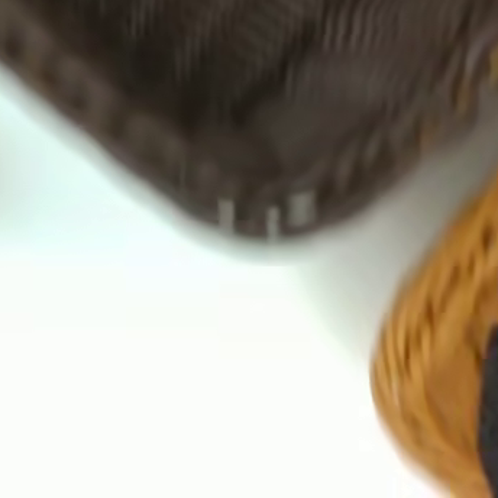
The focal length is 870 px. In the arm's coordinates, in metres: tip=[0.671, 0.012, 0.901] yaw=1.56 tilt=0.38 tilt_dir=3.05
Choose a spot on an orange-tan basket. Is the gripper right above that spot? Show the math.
Orange-tan basket: at (459, 298)
Spot straight below the gripper: (120, 238)
Error right in the image ≈ 0.088 m
Error up in the image ≈ -0.009 m
Image right, in the arm's axes = (cos(yaw), sin(yaw)) = (cos(1.56), sin(1.56)) = (0.011, 1.000)
Image up, in the arm's axes = (-sin(yaw), cos(yaw)) = (-1.000, 0.011)
Move = error right · image right + error up · image up = 0.088 · (0.011, 1.000) + (-0.009) · (-1.000, 0.011) = (0.010, 0.088) m
Goal = tip + move = (0.671, 0.012) + (0.010, 0.088) = (0.681, 0.100) m
Length of the move = √(0.010² + 0.088²) = 0.089 m
Lined up (within 0.02 m)? 0.089 ≥ 0.02, so no
